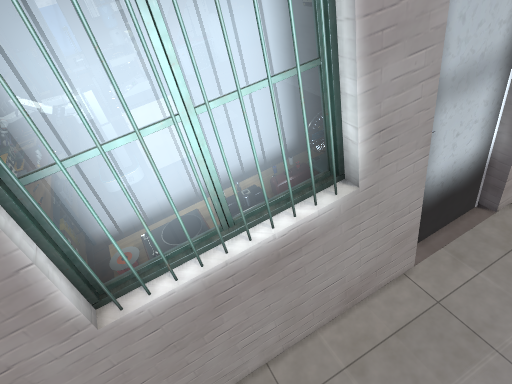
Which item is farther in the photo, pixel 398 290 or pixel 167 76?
pixel 398 290

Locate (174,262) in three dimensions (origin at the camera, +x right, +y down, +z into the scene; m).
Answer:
(-0.384, 0.332, 1.547)

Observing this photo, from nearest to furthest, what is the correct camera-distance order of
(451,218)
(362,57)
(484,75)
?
(362,57) < (484,75) < (451,218)

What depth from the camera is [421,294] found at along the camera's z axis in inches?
91.13

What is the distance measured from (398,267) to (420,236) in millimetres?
409

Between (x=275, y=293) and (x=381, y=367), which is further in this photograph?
(x=381, y=367)

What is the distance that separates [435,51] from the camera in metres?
1.52

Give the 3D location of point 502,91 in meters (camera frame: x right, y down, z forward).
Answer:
(1.633, -0.666, 2.177)

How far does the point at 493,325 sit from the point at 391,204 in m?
1.03

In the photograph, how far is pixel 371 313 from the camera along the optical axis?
2.28 metres

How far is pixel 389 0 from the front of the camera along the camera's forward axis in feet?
4.17

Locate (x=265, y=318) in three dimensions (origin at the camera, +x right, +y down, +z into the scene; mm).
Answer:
(56, 739, 1920)

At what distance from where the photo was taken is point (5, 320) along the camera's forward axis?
1.17 m

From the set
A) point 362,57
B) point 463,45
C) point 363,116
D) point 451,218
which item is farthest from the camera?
point 451,218

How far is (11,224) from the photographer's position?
1.10 meters

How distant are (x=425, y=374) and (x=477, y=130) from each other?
63.83 inches

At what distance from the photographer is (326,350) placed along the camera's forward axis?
7.063ft

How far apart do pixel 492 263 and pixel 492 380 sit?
2.823ft

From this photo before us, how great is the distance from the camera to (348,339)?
217.8cm

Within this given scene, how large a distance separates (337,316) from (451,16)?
1.93 m

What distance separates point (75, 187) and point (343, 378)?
1854 mm

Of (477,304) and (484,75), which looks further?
(477,304)

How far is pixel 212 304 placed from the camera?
5.399ft
